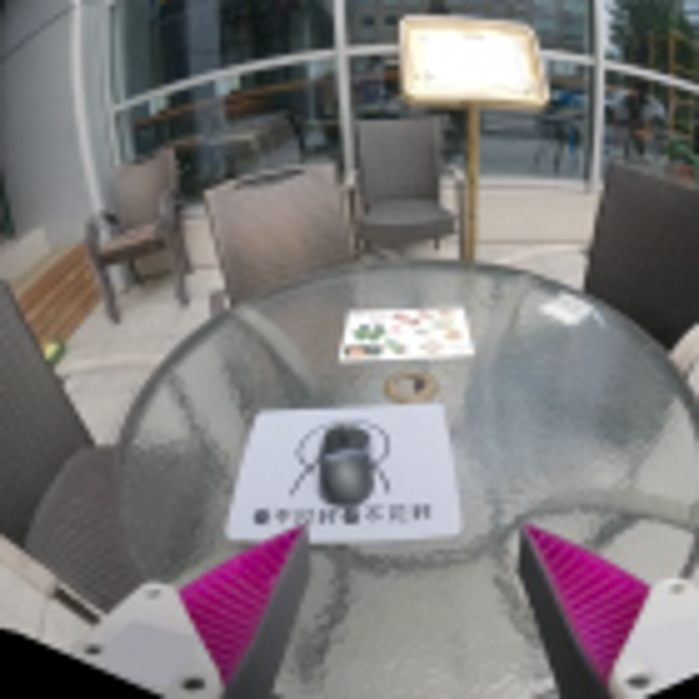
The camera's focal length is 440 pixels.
From the viewpoint of this photo, the surface at (x=302, y=112) is 2758 mm away.
From the viewpoint of this photo, the surface at (x=416, y=97) is 1053 mm away.
From the viewpoint of this photo, the surface at (x=177, y=536) is 463 mm away.
From the viewpoint of this photo, the surface at (x=606, y=82) is 2294 mm away.
From the viewpoint of this photo, the surface at (x=401, y=681) is 306 mm away.
From the viewpoint of this photo, the surface at (x=282, y=142) is 2900 mm away.
Measured from the camera, the surface at (x=421, y=696) is 290 mm away.
